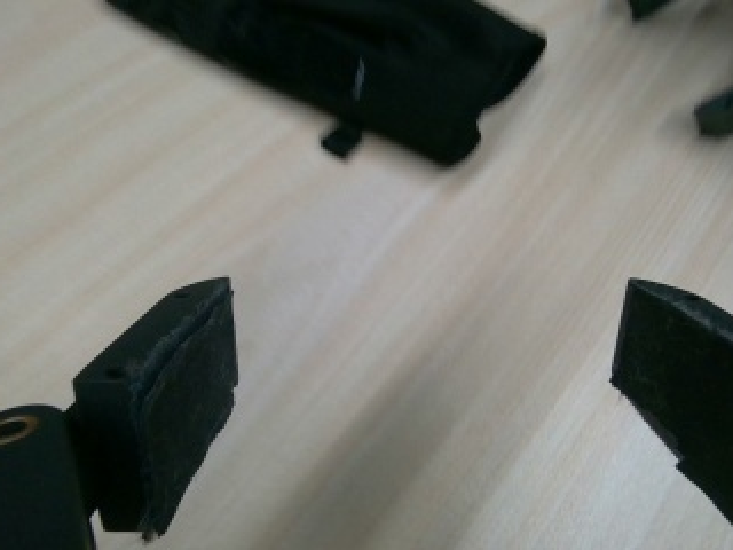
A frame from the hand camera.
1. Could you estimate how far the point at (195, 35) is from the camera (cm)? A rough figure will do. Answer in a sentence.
The point at (195, 35) is at a depth of 21 cm.
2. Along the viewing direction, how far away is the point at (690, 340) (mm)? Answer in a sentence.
The depth of the point at (690, 340) is 70 mm.
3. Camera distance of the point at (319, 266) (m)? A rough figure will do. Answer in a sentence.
From the lens, the point at (319, 266) is about 0.18 m away.
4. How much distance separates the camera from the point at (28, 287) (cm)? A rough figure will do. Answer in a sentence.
The range from the camera to the point at (28, 287) is 17 cm.
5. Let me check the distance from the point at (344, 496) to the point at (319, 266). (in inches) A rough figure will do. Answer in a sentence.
The vector from the point at (344, 496) to the point at (319, 266) has a length of 3 in.
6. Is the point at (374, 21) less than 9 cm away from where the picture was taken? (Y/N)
N
